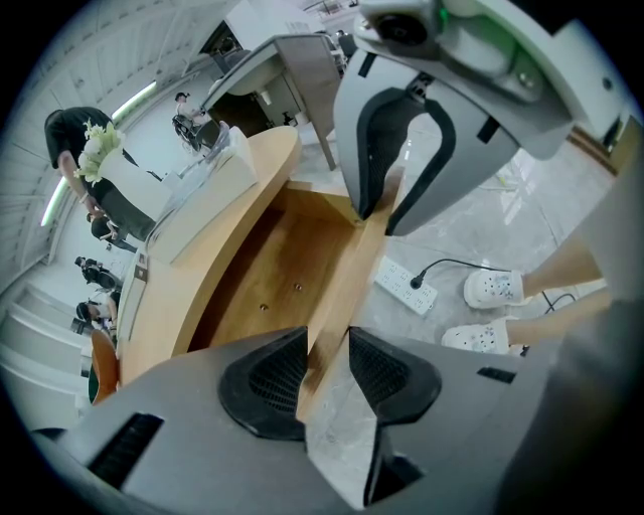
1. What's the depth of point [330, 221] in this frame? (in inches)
It's roughly 8 in from the lens.
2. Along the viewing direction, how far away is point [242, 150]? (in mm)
150 mm, roughly.
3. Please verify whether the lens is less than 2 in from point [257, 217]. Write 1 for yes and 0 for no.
0
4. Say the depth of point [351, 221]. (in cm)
The camera is 18 cm from point [351, 221].
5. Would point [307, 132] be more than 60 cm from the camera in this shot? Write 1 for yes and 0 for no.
1
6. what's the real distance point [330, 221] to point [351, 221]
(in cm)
I'd say 3 cm.
